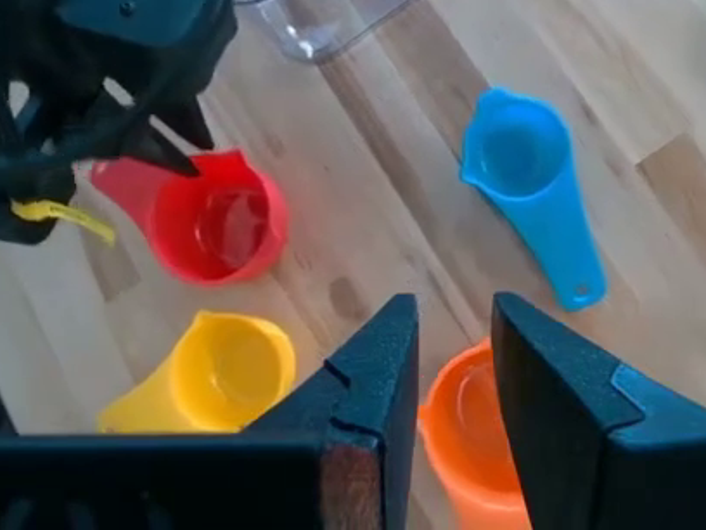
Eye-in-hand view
[request] If this photo were flipped horizontally, left to right, would the red cup at (210,217) be on the right or left side of the blue cup at (518,151)?
[reply] right
[request] Going to the red cup at (210,217) and then back again, does the gripper move leftward first, in the camera's view?
[reply] yes
[request] Left or right: which direction should I push the blue cup at (518,151) to close its gap with the photo's centre line?
[reply] left
[request] With scissors working up from the picture's bottom, which of the orange cup at (459,414) or the blue cup at (518,151) do they reach first?
[reply] the orange cup
[request] If you pan a magnifier downward starting at the photo's top edge, which of the orange cup at (459,414) or the blue cup at (518,151) does it pass over first?
[reply] the blue cup
